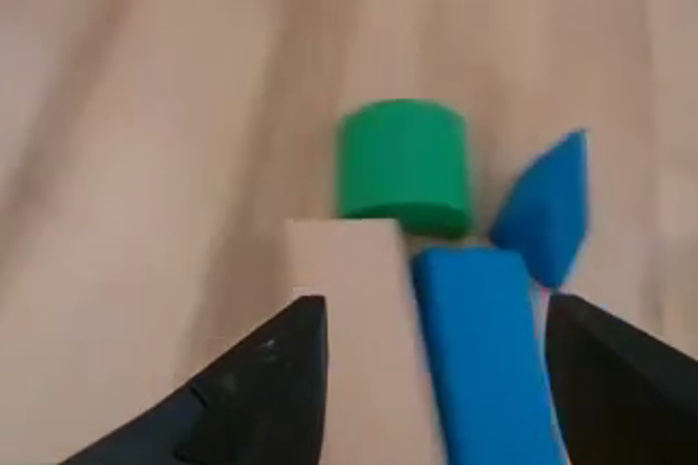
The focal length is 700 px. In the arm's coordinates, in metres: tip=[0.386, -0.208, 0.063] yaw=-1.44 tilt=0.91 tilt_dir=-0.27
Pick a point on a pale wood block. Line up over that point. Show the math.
Pale wood block: at (362, 350)
Spot straight below the gripper: (291, 409)
Error right in the picture ≈ 0.011 m
Error up in the picture ≈ 0.012 m
Picture right, in the arm's axes = (cos(yaw), sin(yaw)) = (cos(-1.44), sin(-1.44)) = (0.130, -0.991)
Picture up, in the arm's axes = (-sin(yaw), cos(yaw)) = (0.991, 0.130)
Move = error right × picture right + error up × picture up = 0.011 × (0.130, -0.991) + 0.012 × (0.991, 0.130) = (0.013, -0.009) m
Goal = tip + move = (0.386, -0.208) + (0.013, -0.009) = (0.399, -0.217) m
Distance to move = √(0.013² + (-0.009)²) = 0.016 m
Lined up before the move (within 0.02 m)? 0.016 < 0.02, so yes
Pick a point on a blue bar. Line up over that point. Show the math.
Blue bar: at (487, 371)
Spot straight below the gripper: (291, 409)
Error right in the picture ≈ 0.043 m
Error up in the picture ≈ 0.010 m
Picture right, in the arm's axes = (cos(yaw), sin(yaw)) = (cos(-1.44), sin(-1.44)) = (0.130, -0.991)
Picture up, in the arm's axes = (-sin(yaw), cos(yaw)) = (0.991, 0.130)
Move = error right × picture right + error up × picture up = 0.043 × (0.130, -0.991) + 0.010 × (0.991, 0.130) = (0.015, -0.041) m
Goal = tip + move = (0.386, -0.208) + (0.015, -0.041) = (0.401, -0.249) m
Distance to move = √(0.015² + (-0.041)²) = 0.044 m
Lined up before the move (within 0.02 m)? 0.044 ≥ 0.02, so no
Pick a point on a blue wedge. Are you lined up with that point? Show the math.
Blue wedge: at (549, 206)
Spot straight below the gripper: (291, 409)
Error right in the picture ≈ 0.063 m
Error up in the picture ≈ 0.055 m
Picture right, in the arm's axes = (cos(yaw), sin(yaw)) = (cos(-1.44), sin(-1.44)) = (0.130, -0.991)
Picture up, in the arm's axes = (-sin(yaw), cos(yaw)) = (0.991, 0.130)
Move = error right × picture right + error up × picture up = 0.063 × (0.130, -0.991) + 0.055 × (0.991, 0.130) = (0.063, -0.055) m
Goal = tip + move = (0.386, -0.208) + (0.063, -0.055) = (0.449, -0.263) m
Distance to move = √(0.063² + (-0.055)²) = 0.084 m
Lined up (within 0.02 m)? 0.084 ≥ 0.02, so no
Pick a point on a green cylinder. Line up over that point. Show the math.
Green cylinder: at (405, 163)
Spot straight below the gripper: (291, 409)
Error right in the picture ≈ 0.020 m
Error up in the picture ≈ 0.060 m
Picture right, in the arm's axes = (cos(yaw), sin(yaw)) = (cos(-1.44), sin(-1.44)) = (0.130, -0.991)
Picture up, in the arm's axes = (-sin(yaw), cos(yaw)) = (0.991, 0.130)
Move = error right × picture right + error up × picture up = 0.020 × (0.130, -0.991) + 0.060 × (0.991, 0.130) = (0.062, -0.012) m
Goal = tip + move = (0.386, -0.208) + (0.062, -0.012) = (0.448, -0.220) m
Distance to move = √(0.062² + (-0.012)²) = 0.063 m
Lined up before the move (within 0.02 m)? 0.063 ≥ 0.02, so no
